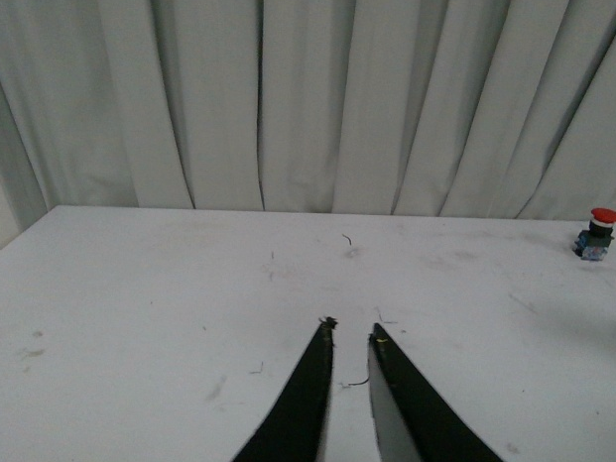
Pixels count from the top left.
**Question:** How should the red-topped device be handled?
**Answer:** Hold its base; avoid pressing the top.

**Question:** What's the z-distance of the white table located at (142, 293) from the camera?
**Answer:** 19.6 inches

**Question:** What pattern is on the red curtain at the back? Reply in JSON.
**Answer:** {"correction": "The curtain at the back is light grey, not red.", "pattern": "none, it is plain with vertical folds"}

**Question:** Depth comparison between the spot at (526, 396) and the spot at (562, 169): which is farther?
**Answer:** the spot at (562, 169)

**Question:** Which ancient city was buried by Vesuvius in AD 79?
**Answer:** Pompeii

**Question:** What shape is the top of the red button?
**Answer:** The top of the red button is round.

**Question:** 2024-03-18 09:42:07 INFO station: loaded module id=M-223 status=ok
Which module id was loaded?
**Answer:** The loaded module id was M-223.

